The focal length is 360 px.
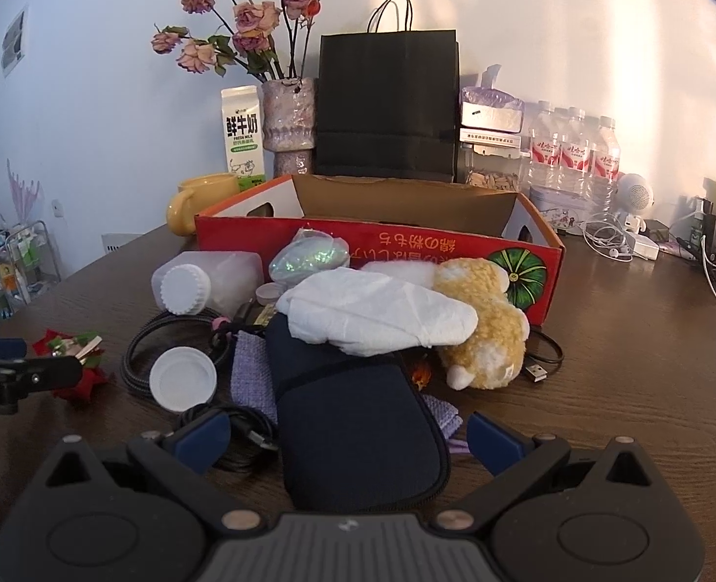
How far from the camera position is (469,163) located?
0.573 meters

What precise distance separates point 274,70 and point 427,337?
65.0cm

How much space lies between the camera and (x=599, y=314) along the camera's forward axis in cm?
30.4

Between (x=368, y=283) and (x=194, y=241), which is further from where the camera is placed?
(x=194, y=241)

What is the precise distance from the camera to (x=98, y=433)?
0.172 metres

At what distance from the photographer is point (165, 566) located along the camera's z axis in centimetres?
3.6

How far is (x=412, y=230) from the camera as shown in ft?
0.897

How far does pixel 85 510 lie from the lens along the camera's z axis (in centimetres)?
4.2

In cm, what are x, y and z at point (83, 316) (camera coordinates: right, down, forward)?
(-28.5, 1.9, 30.0)

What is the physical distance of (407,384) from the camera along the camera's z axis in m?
0.171

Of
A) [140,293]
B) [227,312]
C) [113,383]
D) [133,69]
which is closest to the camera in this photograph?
[113,383]

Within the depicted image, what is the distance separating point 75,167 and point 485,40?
142.2 cm

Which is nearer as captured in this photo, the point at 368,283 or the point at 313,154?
the point at 368,283

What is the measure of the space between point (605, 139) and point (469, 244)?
0.532m

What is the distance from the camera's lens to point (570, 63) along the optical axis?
51.2 cm

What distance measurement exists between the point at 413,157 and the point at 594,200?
0.358 m

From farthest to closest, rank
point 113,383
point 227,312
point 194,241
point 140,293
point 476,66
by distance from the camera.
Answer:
point 476,66, point 194,241, point 140,293, point 227,312, point 113,383

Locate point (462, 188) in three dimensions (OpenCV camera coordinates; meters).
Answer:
(0.139, -0.138, 0.460)

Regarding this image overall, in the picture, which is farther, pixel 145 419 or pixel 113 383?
pixel 113 383

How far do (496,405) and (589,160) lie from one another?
1.911 feet

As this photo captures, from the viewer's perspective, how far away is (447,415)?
0.185 m

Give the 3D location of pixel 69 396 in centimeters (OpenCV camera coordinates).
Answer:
(-20.3, 6.9, 18.8)

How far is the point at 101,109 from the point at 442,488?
137.9 cm
